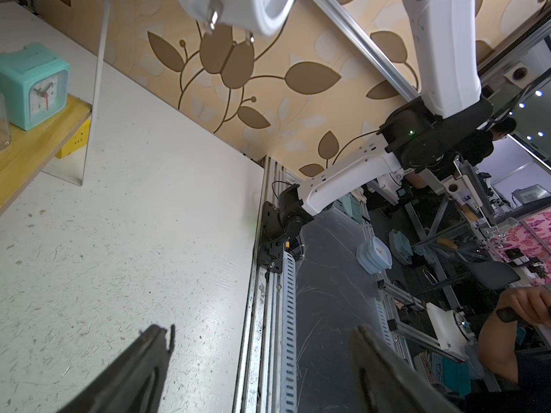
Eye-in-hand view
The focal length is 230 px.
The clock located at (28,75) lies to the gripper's left.
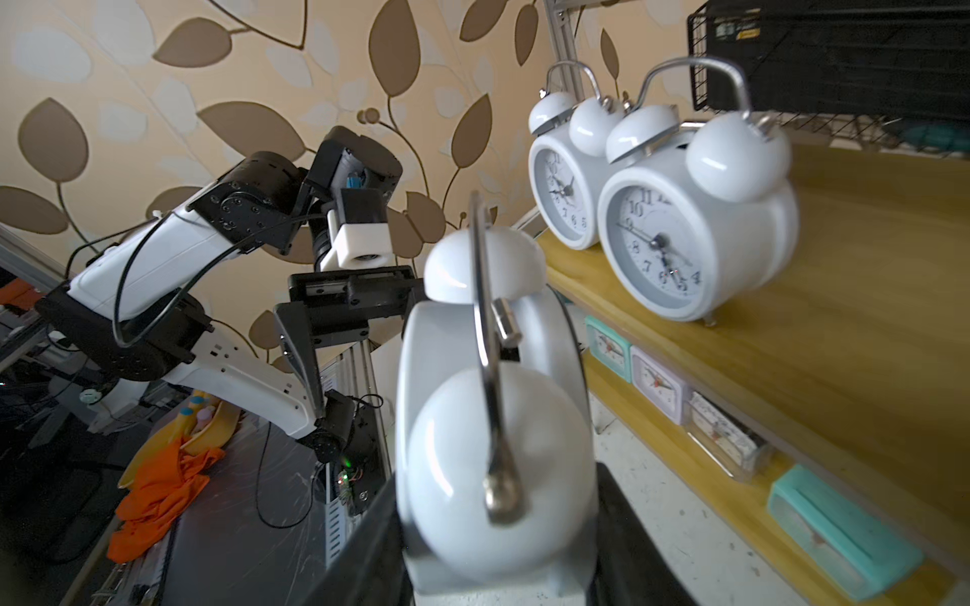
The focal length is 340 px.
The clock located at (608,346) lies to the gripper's right.
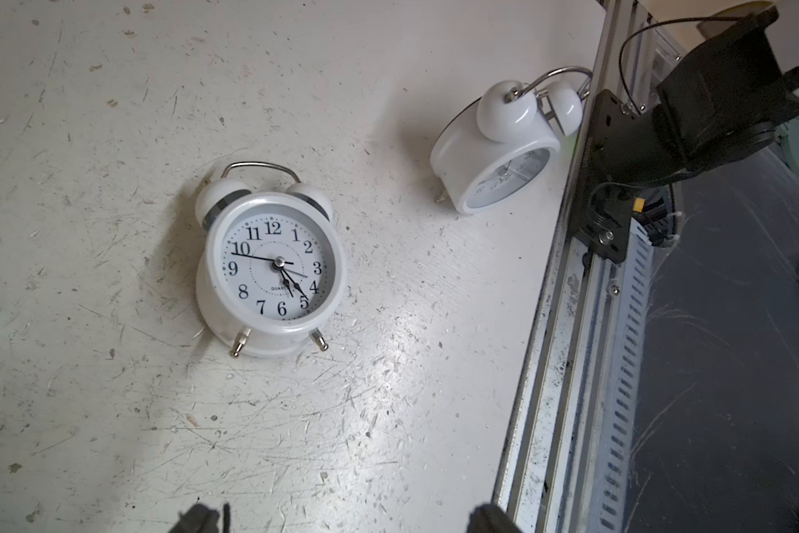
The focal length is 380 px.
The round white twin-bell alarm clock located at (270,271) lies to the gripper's left.
